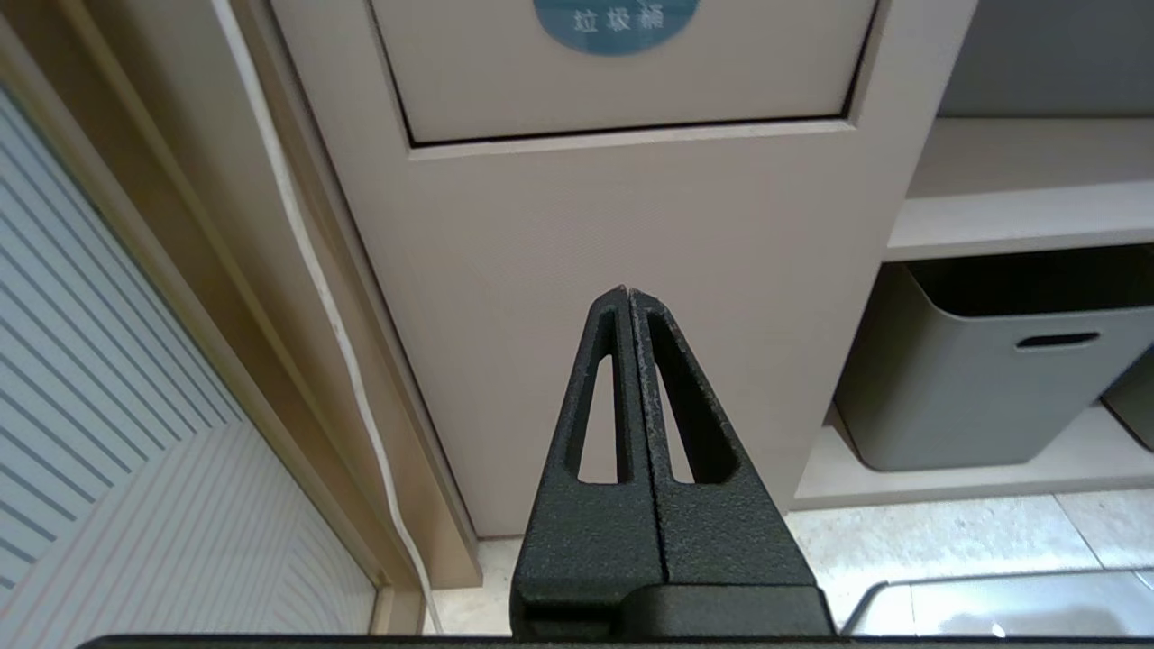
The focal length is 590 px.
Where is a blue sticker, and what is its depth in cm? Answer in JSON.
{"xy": [610, 28], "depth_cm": 34.9}
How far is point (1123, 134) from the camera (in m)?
0.570
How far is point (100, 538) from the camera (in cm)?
29.8
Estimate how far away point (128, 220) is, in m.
0.309
